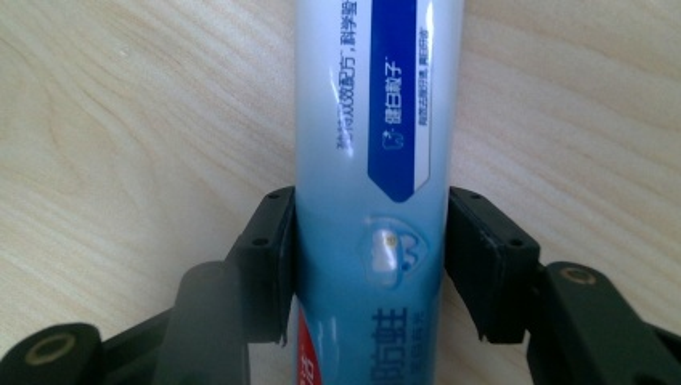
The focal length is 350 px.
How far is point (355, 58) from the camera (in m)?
0.068
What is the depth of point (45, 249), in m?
0.114
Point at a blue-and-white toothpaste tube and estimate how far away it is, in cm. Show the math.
Position in the image: (376, 52)
Endpoints: (296, 191), (447, 193)
Apparent span = sqrt((447 - 296)^2 + (193 - 191)^2) = 151 px
Physical span: about 3.2 cm
Depth = focal length * physical span / apparent span = 350 * 3.2 / 151 = 7.4 cm
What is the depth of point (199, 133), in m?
0.109
